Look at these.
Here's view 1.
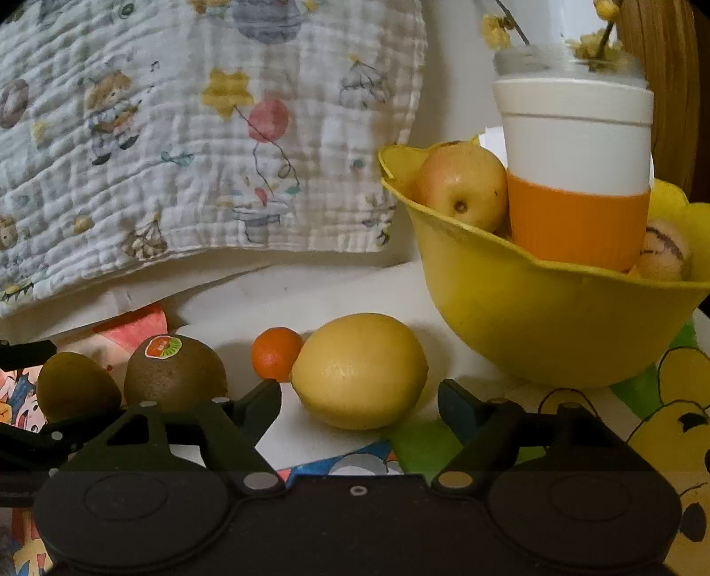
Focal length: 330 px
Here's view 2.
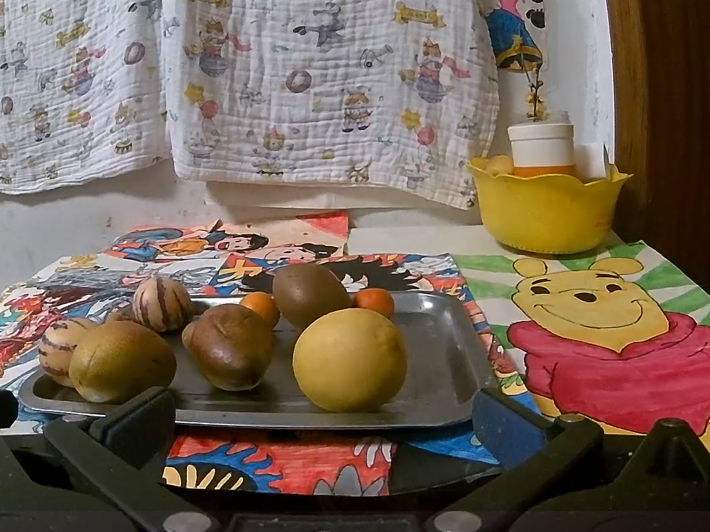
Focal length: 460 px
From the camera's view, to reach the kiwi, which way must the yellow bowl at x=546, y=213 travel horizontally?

left

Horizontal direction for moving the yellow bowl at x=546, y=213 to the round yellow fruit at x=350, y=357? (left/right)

left

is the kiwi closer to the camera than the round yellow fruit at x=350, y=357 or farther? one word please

farther

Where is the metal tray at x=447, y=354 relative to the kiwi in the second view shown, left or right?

right

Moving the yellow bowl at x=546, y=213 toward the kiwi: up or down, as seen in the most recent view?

down

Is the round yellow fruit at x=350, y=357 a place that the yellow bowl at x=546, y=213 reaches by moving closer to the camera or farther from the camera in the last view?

closer

